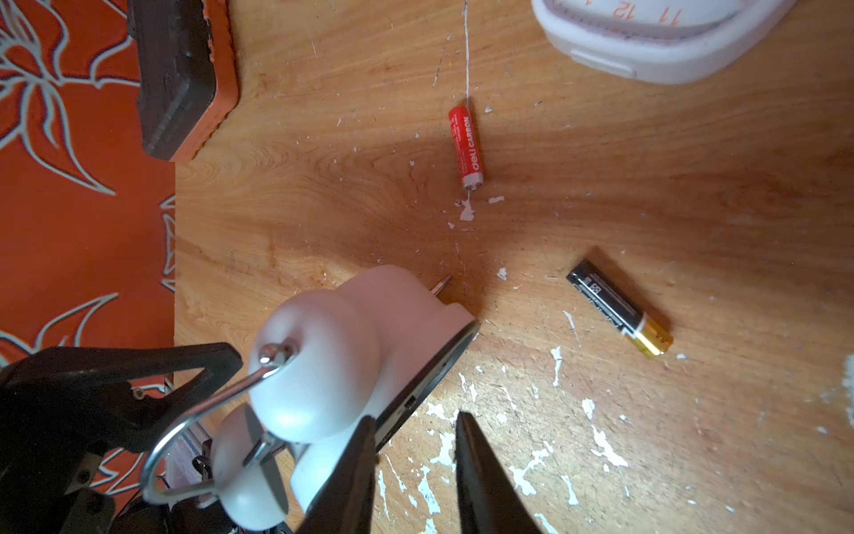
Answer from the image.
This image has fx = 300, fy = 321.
Of left or right, which half of the picture contains the black-and-gold battery at [619, 307]?
A: left
B: right
Answer: B
In the camera's view, should the gripper head left or right to get from the red battery at [466, 147] to the black-and-gold battery at [619, 307]?
A: right
B: left
Answer: A
If you convert top-origin pixel y to y-up coordinates using y' = height - y, which has the smaller y', the black-and-gold battery at [619, 307] or the red battery at [466, 147]?
A: the black-and-gold battery
B: the red battery
Answer: A
